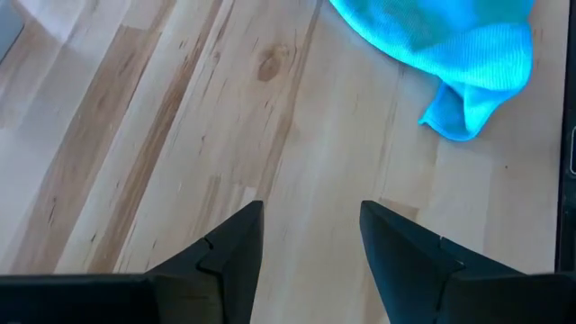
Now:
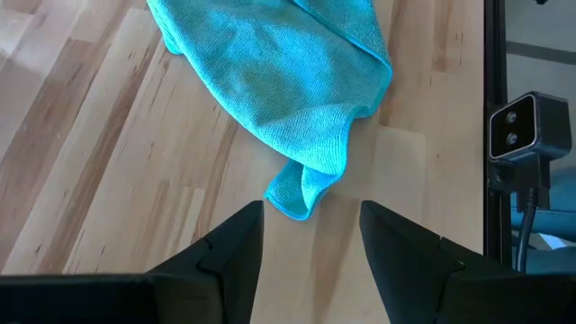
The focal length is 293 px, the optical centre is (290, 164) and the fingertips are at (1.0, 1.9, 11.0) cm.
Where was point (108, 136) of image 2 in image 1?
[159, 128]
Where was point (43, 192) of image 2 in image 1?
[97, 182]
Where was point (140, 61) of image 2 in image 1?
[191, 51]
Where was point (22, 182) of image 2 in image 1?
[77, 171]
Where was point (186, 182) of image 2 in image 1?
[237, 179]
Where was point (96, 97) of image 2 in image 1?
[147, 87]
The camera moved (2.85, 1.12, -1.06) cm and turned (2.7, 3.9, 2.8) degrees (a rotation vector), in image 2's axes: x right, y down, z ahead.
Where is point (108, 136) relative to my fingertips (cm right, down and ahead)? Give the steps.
In image 1: (159, 128)
Lens distortion: small
Without the rotation = (159, 128) rotated by (-2.7, -3.9, -2.8) degrees = (134, 148)
Shift in x = 134 - 108 = 26 px
Pixels from centre = 134 - 290 = -156 px
Depth = (focal length * move right - pixels from centre * move ahead) / shift = (293 * 2.85 - (-156) * (-1.06)) / 26 = (835.05 - 165.36) / 26 = 669.69 / 26 = 25.8 cm
Right of the camera ~ -16.2 cm
Down from the camera ~ -2.5 cm
Offset = (right, down, depth) - fingertips = (-16.2, -2.5, 25.8) - (1.0, 1.9, 11.0) = (-17.2, -4.4, 14.8) cm
Would the fingertips close on that exact spot? no
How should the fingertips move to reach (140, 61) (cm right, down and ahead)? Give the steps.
In image 1: (191, 51)
Lens distortion: small
Without the rotation = (191, 51) rotated by (-2.7, -3.9, -2.8) degrees = (165, 69)
Shift in x = 165 - 140 = 25 px
Pixels from centre = 165 - 290 = -125 px
Depth = (focal length * move right - pixels from centre * move ahead) / shift = (293 * 2.85 - (-125) * (-1.06)) / 25 = (835.05 - 132.5) / 25 = 702.55 / 25 = 28.1 cm
Right of the camera ~ -14.5 cm
Down from the camera ~ -10.0 cm
Offset = (right, down, depth) - fingertips = (-14.5, -10.0, 28.1) - (1.0, 1.9, 11.0) = (-15.5, -11.9, 17.1) cm
Would the fingertips close on that exact spot? no
